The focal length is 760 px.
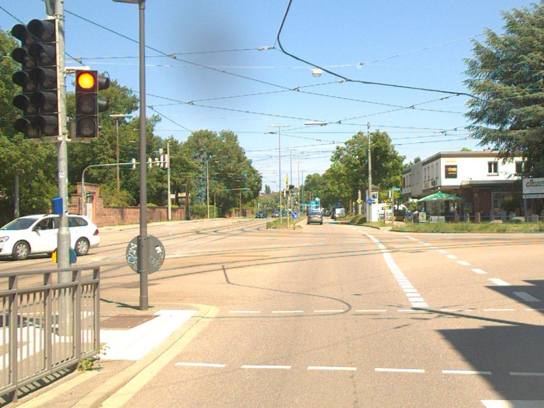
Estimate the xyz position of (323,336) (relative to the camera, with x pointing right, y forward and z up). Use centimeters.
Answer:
(64, 950, -158)

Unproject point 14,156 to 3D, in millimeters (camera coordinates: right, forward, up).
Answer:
(-16118, 49583, 2867)

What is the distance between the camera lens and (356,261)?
908 inches

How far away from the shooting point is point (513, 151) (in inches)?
2381

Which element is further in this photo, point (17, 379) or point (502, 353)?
point (502, 353)

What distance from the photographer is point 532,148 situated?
60.0 metres

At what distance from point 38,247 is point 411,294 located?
16.9 metres

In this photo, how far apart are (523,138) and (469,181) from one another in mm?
13091

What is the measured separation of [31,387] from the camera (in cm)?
630

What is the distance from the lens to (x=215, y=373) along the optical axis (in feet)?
24.4

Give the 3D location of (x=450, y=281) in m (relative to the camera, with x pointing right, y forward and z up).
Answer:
(3.86, 16.13, -1.60)

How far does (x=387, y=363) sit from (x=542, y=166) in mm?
56490

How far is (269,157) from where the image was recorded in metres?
56.7

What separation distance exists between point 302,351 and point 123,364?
1979 millimetres

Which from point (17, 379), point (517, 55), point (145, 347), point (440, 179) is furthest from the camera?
point (440, 179)

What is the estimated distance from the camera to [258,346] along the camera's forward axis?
883 cm

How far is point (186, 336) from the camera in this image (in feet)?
31.3

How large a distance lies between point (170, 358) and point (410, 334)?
3.10 metres

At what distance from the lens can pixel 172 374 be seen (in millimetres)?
7433

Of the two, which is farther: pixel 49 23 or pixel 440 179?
pixel 440 179

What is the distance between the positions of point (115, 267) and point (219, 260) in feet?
11.4

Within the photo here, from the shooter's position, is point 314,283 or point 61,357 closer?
point 61,357

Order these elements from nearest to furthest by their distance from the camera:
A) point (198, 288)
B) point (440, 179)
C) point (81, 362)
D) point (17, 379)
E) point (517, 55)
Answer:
point (17, 379), point (81, 362), point (198, 288), point (517, 55), point (440, 179)
